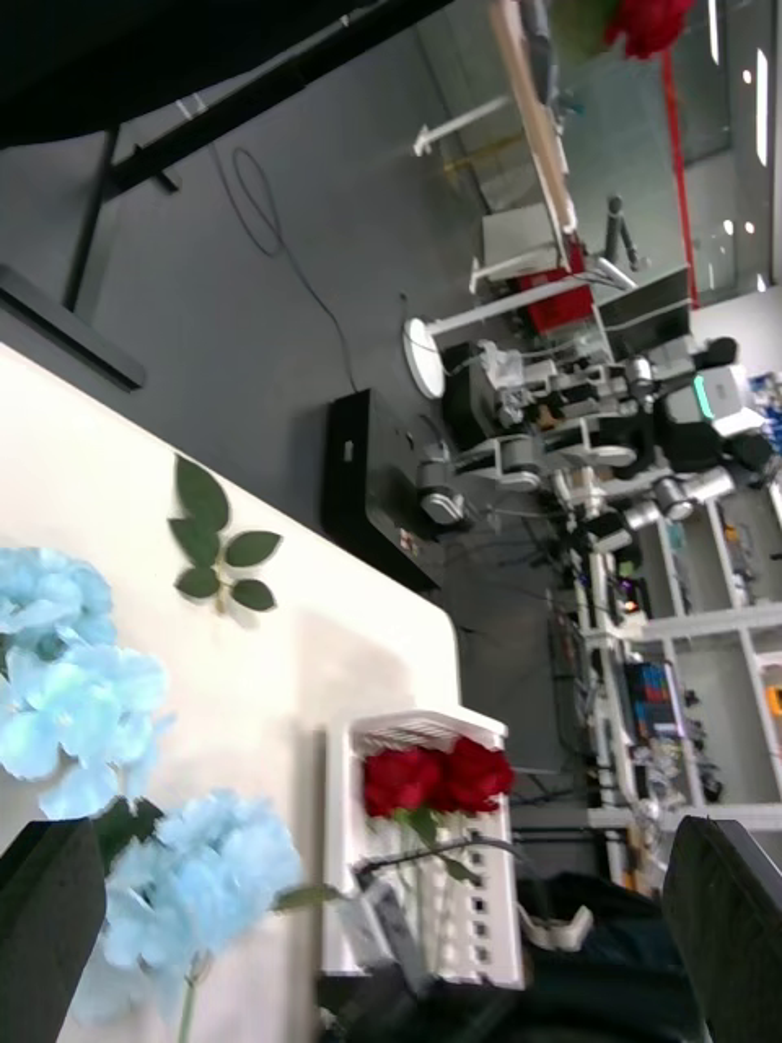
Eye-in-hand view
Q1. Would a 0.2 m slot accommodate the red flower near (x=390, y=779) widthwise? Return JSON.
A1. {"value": true}

